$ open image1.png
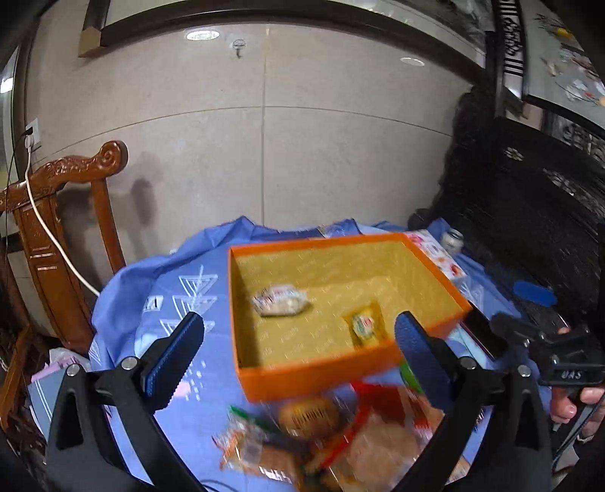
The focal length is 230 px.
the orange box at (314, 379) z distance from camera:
23.6cm
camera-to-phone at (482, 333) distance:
35.0cm
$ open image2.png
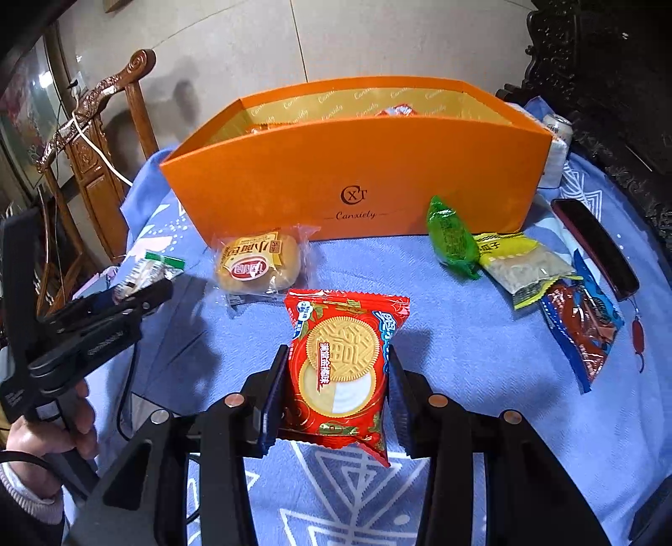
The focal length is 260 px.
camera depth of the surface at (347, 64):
37.5cm
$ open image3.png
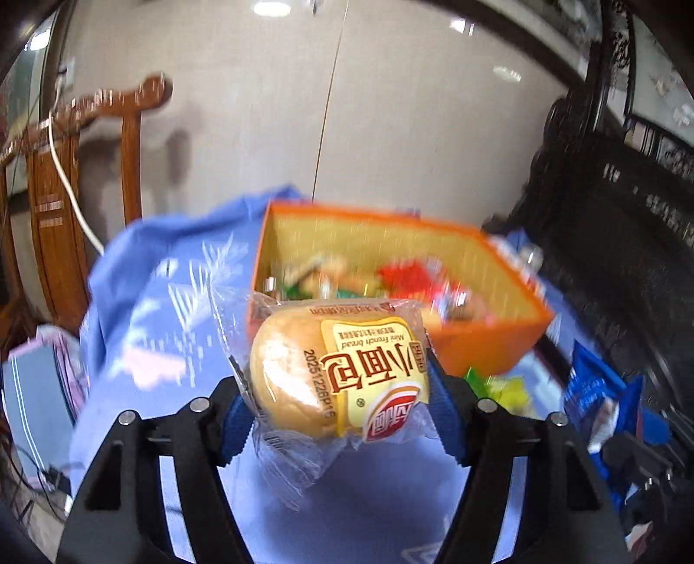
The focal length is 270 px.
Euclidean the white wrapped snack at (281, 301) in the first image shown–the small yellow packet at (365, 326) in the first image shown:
14.2cm
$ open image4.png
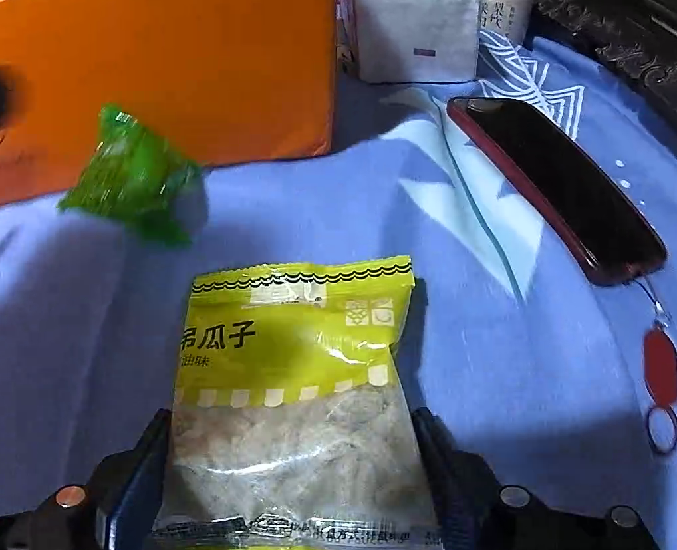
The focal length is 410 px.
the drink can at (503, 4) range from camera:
31.7cm
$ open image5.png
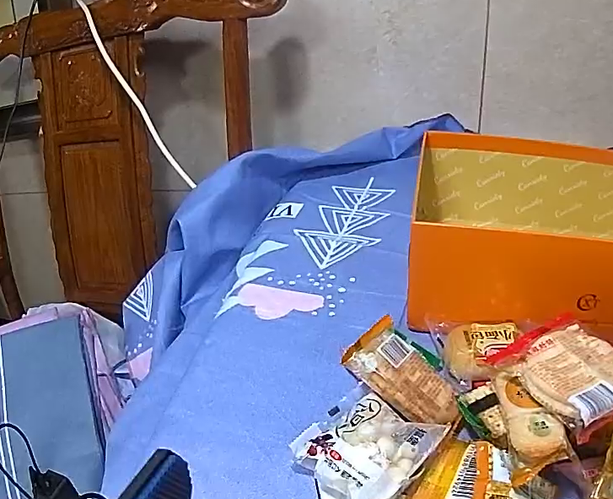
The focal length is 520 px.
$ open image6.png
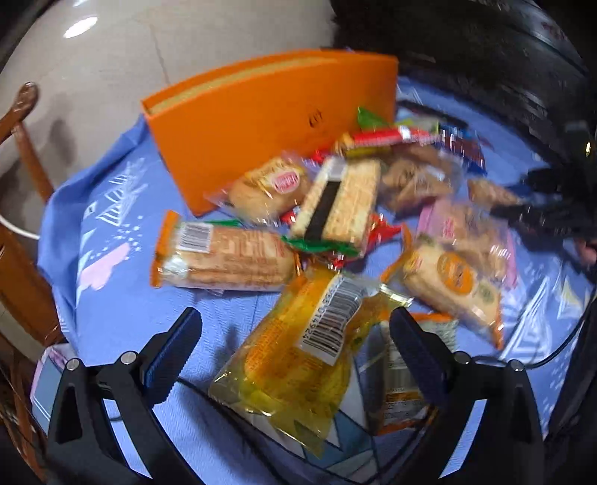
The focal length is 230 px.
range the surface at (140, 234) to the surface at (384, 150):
26.9cm
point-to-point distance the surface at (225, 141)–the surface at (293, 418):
21.8cm
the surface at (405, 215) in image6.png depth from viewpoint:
19.6cm
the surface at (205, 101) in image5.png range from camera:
85.1cm
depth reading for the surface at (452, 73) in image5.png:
71.4cm
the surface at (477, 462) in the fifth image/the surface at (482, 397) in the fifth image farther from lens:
the surface at (482, 397) in the fifth image
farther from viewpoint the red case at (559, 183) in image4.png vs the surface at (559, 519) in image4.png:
the red case at (559, 183) in image4.png
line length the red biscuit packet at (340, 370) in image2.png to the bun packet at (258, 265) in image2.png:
11.9cm
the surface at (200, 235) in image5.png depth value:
66.3cm
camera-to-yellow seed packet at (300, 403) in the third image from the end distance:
10.5cm
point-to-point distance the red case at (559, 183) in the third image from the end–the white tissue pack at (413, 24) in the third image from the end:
14.1cm
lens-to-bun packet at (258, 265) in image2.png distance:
19.0cm
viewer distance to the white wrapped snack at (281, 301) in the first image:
37.0cm
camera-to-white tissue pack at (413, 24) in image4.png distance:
23.8cm
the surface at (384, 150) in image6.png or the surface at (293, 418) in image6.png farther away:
the surface at (384, 150) in image6.png
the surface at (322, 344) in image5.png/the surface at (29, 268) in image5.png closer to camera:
the surface at (322, 344) in image5.png
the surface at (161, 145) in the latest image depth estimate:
14.9cm
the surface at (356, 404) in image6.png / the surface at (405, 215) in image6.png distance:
16.4cm
